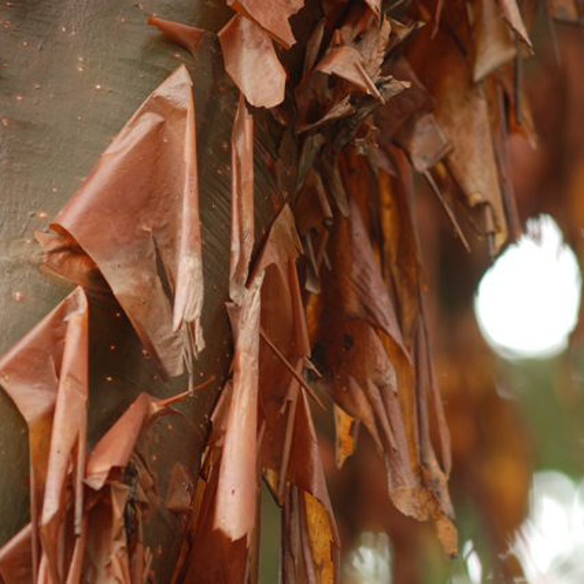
Q: How much jaw opening does the hanging bark peel @ 150,222 require? Report lengths in centimetres.
A: 4.3 centimetres
Q: Please report the distance between the lens and the hanging bark peel @ 150,222. Report lengths in centimetres.
A: 35.9 centimetres
